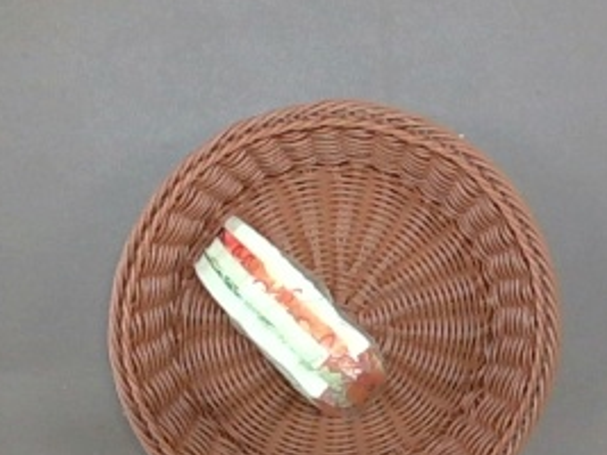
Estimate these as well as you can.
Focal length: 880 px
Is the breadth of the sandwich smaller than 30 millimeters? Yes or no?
no
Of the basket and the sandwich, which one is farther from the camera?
From the camera's viewpoint, the farther of the sandwich and the basket is the basket.
